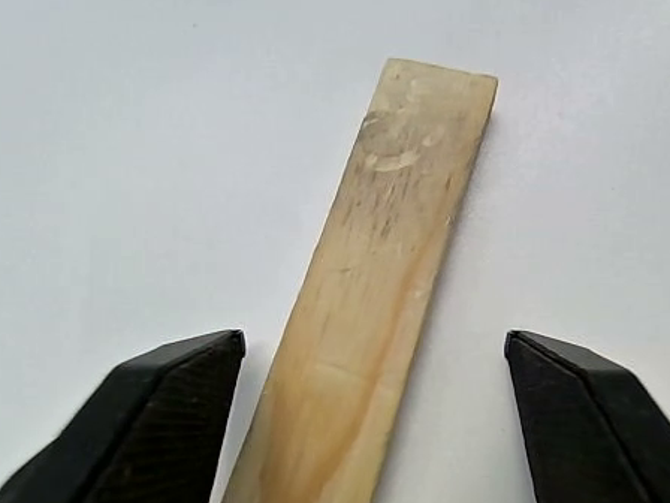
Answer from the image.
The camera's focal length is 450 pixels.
If I'm looking through this camera, how far away is the ungripped crossbar seen at (x=392, y=235) in mm? Tell me briefly.
=> Its depth is about 103 millimetres.
Let me know the depth of the surface at (x=452, y=30). [mm] Tell me briefly.
=> Close to 142 millimetres.
Range to the surface at (x=440, y=102) in mm? Tell me briefly.
=> About 115 millimetres.
Which is nearer to us in this shot, the surface at (x=595, y=234) or the surface at (x=527, y=385)? Tell me briefly.
=> The surface at (x=527, y=385) is closer to the camera.
So is the surface at (x=290, y=433) further from the camera than 200 millimetres, would you say? (yes/no)
=> No
